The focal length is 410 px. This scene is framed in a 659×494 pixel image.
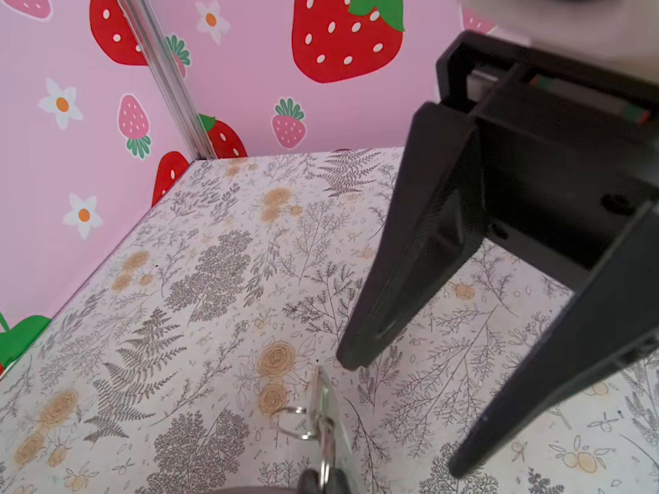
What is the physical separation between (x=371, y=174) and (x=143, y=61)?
449 mm

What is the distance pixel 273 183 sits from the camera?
2.136 ft

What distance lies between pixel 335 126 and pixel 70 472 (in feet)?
1.892

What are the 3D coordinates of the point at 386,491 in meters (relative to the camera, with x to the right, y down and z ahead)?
(0.041, 0.167, 0.296)

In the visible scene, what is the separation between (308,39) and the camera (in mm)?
636

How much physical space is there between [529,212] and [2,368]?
0.629 m

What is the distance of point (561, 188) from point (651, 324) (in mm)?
41

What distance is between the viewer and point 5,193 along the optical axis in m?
0.516

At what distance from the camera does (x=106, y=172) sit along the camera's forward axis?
646 millimetres

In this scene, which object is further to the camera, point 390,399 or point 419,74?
point 419,74

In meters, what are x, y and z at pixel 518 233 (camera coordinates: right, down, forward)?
(0.068, -0.004, 0.148)

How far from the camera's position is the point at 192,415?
38.1 centimetres

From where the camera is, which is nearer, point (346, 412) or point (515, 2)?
point (515, 2)

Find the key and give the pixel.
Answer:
[324, 398]

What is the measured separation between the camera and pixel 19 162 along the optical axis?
20.84 inches

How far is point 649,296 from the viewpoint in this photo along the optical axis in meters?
0.089

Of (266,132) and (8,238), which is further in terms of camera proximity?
(266,132)

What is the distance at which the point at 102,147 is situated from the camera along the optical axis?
0.640 metres
